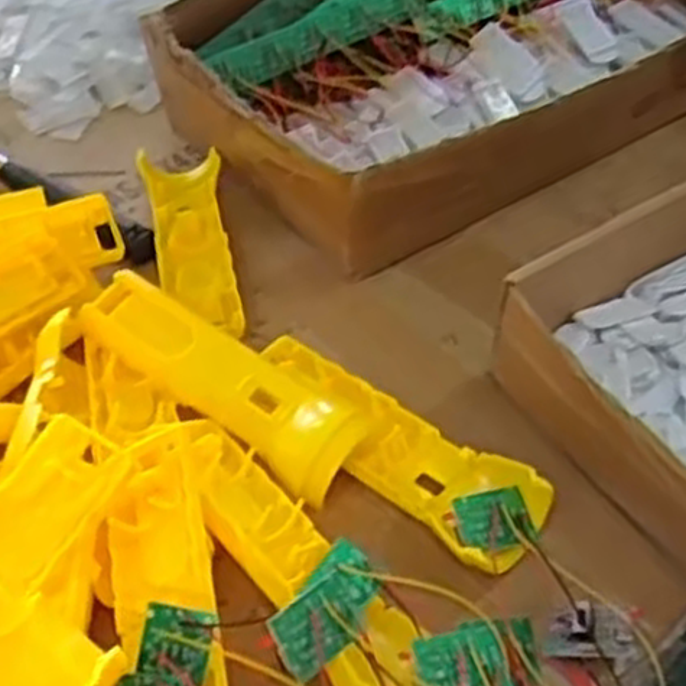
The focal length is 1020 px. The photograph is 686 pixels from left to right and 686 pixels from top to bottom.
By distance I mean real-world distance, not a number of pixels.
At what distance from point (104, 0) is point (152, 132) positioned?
5.67 inches

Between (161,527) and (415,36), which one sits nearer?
(161,527)

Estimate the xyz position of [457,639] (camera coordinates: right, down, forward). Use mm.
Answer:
(44, 114, 406)

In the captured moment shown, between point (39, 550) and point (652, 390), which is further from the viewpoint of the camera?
point (652, 390)

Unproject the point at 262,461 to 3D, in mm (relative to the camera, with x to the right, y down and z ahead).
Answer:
(-38, 55, 479)

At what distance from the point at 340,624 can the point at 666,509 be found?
14.7cm

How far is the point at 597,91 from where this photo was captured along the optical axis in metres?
0.597

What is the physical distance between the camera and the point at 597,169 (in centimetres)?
65.8

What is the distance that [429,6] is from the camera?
2.316 ft

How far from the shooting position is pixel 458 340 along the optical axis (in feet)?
1.834

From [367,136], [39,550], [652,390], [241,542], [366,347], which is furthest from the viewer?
[367,136]

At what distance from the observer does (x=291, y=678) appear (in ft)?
1.256

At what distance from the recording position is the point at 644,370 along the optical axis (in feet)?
1.632

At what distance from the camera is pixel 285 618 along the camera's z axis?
0.384 meters

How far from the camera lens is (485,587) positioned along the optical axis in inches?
18.10

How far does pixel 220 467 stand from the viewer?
0.474 meters

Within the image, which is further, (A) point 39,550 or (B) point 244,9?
(B) point 244,9

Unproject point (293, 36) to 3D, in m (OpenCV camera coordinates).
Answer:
(-0.033, -0.203, 0.668)

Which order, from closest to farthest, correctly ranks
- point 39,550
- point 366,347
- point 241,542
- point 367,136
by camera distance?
point 39,550, point 241,542, point 366,347, point 367,136

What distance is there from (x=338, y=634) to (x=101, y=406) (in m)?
0.179

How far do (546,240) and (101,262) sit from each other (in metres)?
0.261

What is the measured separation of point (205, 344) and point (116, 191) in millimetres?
208

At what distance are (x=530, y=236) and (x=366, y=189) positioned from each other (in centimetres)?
13.0
